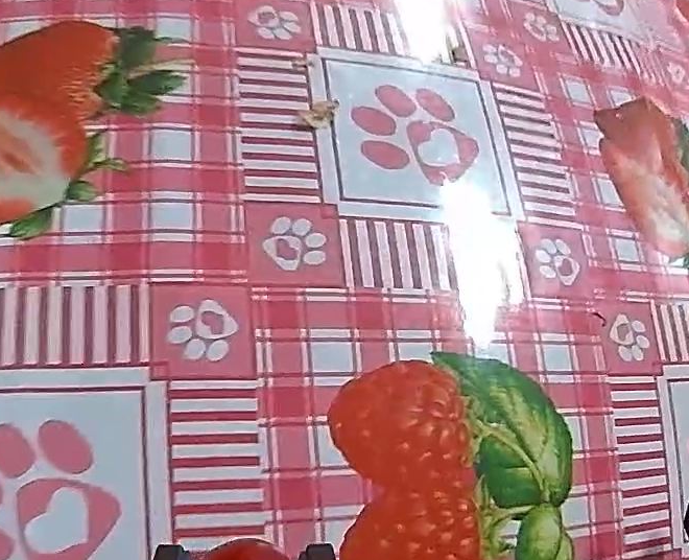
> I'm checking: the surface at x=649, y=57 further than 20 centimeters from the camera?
yes
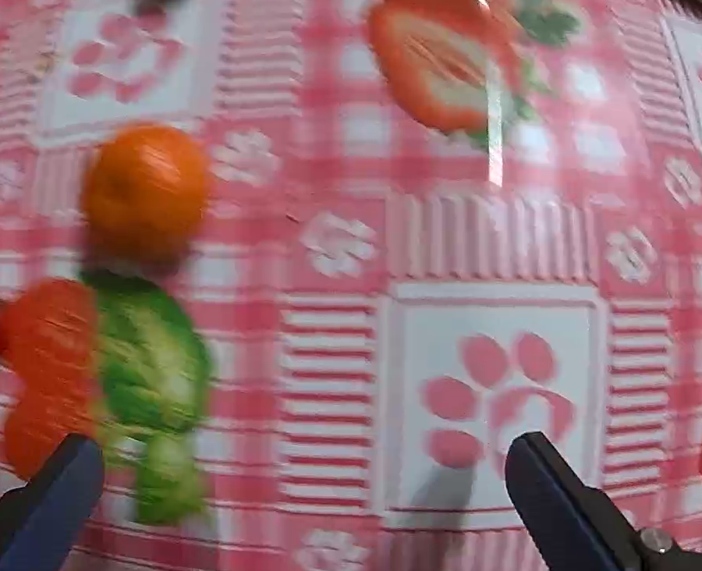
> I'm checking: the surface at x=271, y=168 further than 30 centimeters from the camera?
no
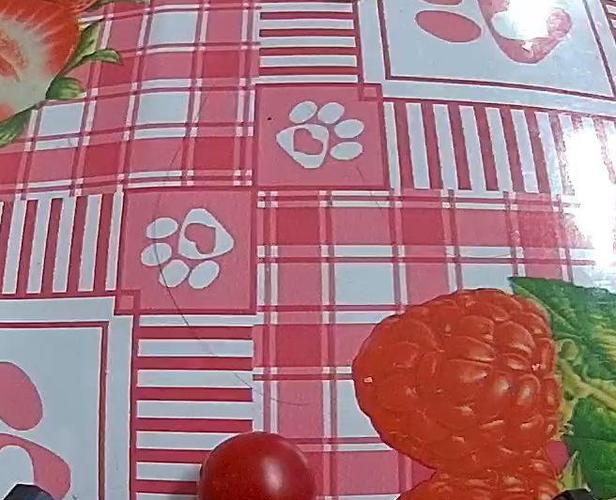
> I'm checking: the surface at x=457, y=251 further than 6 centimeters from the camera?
yes
